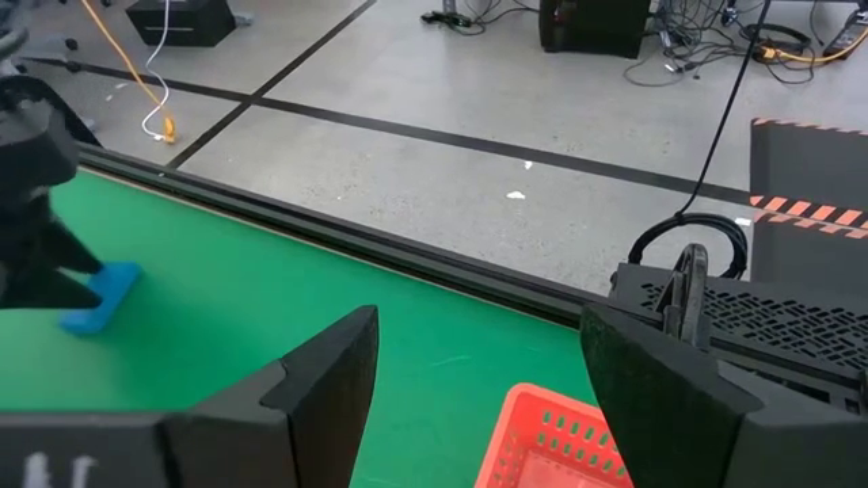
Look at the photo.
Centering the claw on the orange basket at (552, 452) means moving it 5 centimeters right and 13 centimeters down.
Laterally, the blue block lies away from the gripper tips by 28 centimeters left.
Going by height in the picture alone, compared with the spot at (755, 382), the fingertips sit higher.
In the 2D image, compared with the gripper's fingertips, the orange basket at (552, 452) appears lower.
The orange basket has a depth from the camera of 23 centimeters.
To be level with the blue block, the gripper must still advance 23 centimeters.
